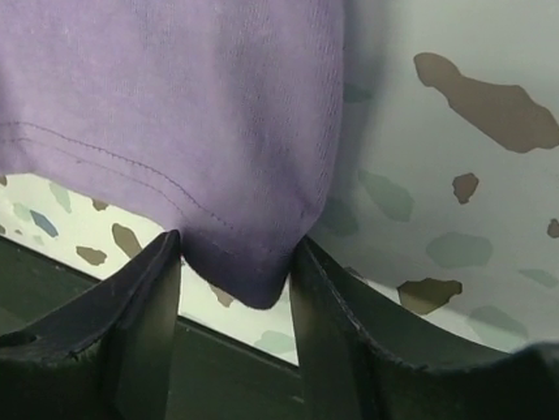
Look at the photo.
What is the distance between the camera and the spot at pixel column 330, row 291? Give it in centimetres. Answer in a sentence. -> The spot at pixel column 330, row 291 lies at roughly 9.7 cm from the camera.
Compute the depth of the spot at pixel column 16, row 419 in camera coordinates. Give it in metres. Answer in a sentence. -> The range from the camera to the spot at pixel column 16, row 419 is 0.044 m.
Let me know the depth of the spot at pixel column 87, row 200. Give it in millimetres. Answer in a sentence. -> The z-distance from the camera to the spot at pixel column 87, row 200 is 189 mm.
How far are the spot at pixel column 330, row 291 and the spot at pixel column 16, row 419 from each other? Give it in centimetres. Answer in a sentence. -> Measured in 3D, the distance from the spot at pixel column 330, row 291 to the spot at pixel column 16, row 419 is 6.2 cm.
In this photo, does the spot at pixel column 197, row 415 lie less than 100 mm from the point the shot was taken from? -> nope
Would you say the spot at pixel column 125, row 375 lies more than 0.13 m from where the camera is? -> nope
